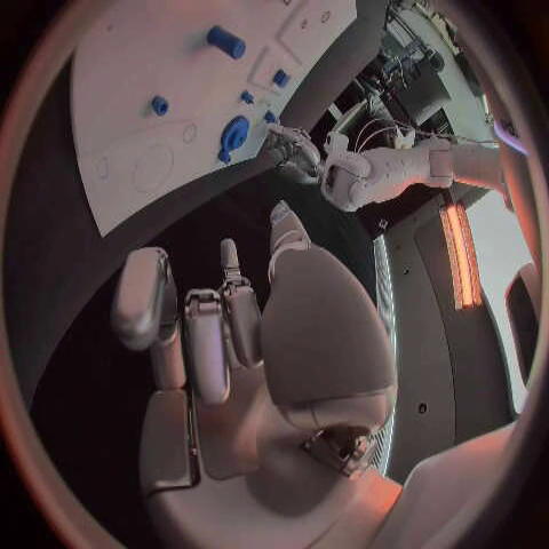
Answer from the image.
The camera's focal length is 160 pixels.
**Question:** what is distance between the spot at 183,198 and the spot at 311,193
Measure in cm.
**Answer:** 152.0 cm

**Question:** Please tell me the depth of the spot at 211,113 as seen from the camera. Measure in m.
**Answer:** 0.160 m

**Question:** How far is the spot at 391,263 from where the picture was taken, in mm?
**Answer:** 1833 mm

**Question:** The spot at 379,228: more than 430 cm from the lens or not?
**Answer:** no

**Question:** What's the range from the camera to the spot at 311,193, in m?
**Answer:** 1.535 m

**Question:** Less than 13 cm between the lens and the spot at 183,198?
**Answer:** no

